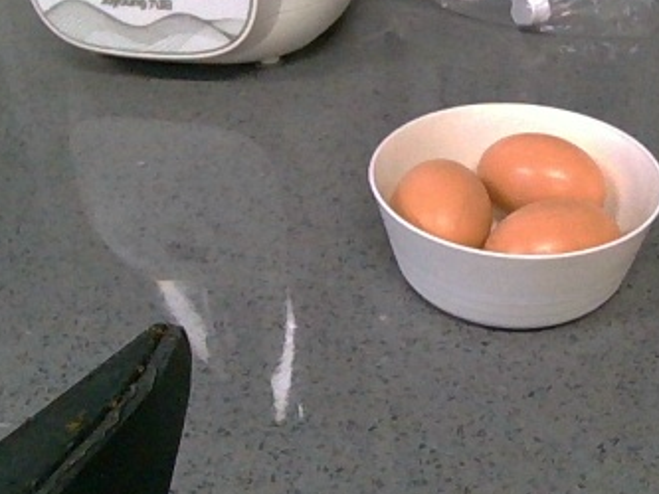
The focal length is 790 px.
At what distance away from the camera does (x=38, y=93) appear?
50.7 centimetres

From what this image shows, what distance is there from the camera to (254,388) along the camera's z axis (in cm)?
29.1

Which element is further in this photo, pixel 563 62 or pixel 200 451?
pixel 563 62

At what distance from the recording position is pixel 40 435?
3.22 inches

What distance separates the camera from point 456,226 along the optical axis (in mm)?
302

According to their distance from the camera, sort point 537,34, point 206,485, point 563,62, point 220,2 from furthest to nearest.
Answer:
point 537,34 > point 563,62 > point 220,2 > point 206,485

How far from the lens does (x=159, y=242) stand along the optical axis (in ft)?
1.210

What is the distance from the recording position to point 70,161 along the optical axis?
1.424ft

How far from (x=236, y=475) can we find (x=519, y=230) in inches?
5.02

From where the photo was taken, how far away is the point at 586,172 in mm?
325

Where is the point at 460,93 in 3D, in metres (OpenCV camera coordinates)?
(0.081, -0.096, 0.480)

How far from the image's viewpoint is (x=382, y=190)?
1.039 feet

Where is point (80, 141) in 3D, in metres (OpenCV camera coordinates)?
(-0.137, -0.060, 0.452)

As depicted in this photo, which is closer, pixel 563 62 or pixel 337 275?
pixel 337 275

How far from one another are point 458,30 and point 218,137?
0.726 ft

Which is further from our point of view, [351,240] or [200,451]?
[351,240]

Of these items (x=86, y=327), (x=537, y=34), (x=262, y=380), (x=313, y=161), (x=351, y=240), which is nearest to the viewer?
(x=262, y=380)

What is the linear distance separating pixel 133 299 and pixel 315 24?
0.246 meters

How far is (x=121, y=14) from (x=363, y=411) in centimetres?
31.1

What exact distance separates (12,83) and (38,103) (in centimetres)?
4.2

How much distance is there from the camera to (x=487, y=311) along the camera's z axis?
0.294 meters

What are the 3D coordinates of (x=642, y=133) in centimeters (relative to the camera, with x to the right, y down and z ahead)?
(17.8, -6.4, 42.7)
